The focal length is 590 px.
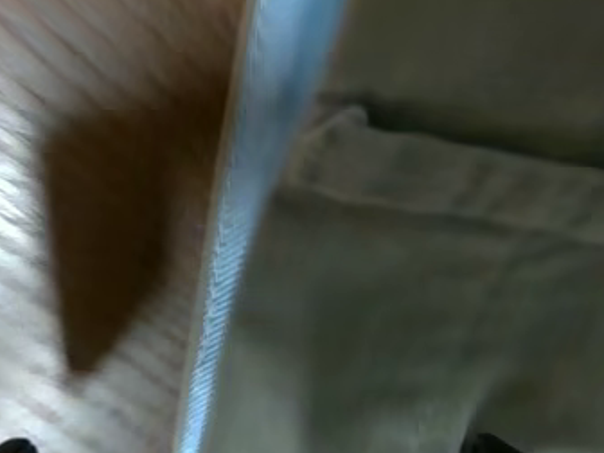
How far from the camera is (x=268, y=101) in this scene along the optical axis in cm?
9.5

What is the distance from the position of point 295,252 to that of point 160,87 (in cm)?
3.6

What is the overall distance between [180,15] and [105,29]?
1.2cm

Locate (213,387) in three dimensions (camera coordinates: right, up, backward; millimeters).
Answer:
(-17, -31, -111)

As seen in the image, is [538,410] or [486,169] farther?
[538,410]

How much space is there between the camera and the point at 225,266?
0.337 feet

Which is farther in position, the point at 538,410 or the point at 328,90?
the point at 538,410

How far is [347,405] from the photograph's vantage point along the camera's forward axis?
0.384 feet

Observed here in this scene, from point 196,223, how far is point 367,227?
3.0 cm

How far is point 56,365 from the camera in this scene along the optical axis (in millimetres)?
104

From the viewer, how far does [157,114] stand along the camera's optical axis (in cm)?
9.3

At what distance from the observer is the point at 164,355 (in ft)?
0.352

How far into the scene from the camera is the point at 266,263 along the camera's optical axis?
0.340ft

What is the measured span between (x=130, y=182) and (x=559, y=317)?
0.283ft

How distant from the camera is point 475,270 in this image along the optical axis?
111 mm

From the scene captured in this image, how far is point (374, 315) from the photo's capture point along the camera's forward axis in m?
0.111

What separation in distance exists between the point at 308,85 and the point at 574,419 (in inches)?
3.63

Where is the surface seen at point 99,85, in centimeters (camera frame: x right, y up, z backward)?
(-3.2, 2.2, -9.0)

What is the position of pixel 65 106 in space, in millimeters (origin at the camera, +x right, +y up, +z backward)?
(-37, 19, -90)
